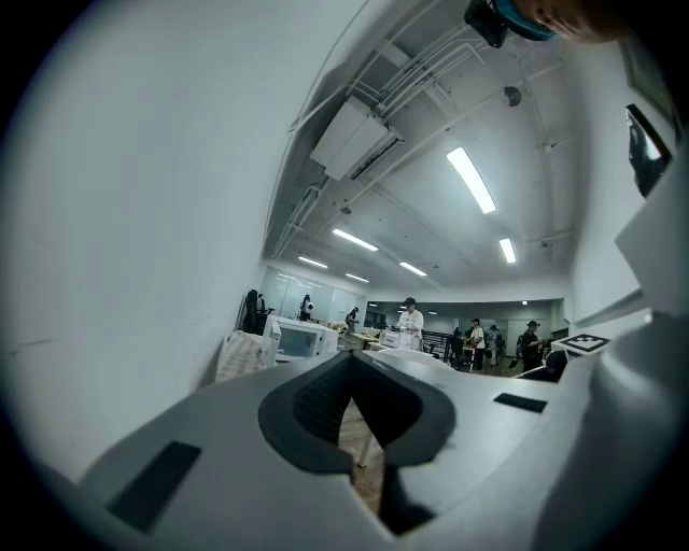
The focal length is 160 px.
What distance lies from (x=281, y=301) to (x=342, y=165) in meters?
4.838

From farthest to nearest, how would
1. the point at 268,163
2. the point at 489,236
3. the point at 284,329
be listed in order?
1. the point at 489,236
2. the point at 284,329
3. the point at 268,163

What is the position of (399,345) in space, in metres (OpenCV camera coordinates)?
(0.798, 1.106, 2.275)

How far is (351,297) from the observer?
20.405 feet

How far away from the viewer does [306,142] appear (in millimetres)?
1889

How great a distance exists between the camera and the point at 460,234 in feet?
10.928

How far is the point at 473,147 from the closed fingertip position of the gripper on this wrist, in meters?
2.743

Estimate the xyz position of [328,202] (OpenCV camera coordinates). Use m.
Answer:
(-0.440, -1.701, 3.731)

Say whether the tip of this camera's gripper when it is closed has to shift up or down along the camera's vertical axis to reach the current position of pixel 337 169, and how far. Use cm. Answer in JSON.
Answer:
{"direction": "up", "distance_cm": 137.4}

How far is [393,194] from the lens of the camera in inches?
109.51

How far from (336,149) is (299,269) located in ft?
15.359

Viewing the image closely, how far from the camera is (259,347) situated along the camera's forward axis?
3.419 feet

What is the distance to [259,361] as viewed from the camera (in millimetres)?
808

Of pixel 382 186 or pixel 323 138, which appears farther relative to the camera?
pixel 382 186

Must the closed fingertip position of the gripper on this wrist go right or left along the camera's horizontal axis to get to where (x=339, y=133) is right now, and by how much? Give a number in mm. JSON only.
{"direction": "left", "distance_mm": 86}

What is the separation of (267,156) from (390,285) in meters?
6.438

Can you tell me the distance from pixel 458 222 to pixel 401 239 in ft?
5.788

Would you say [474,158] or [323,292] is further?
[323,292]

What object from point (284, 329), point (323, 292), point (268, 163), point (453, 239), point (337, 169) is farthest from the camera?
point (323, 292)

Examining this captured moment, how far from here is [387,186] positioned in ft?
8.833

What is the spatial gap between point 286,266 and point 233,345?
5.025 m

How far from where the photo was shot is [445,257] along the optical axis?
15.872 feet

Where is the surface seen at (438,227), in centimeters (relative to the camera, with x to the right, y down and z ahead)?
(210.8, -105.0, 338.8)

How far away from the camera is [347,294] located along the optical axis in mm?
6181

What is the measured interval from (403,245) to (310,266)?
10.883 feet

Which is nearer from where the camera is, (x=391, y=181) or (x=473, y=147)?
(x=473, y=147)

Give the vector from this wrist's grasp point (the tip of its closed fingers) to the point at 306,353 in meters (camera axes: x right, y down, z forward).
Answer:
(-0.278, 0.481, 0.885)
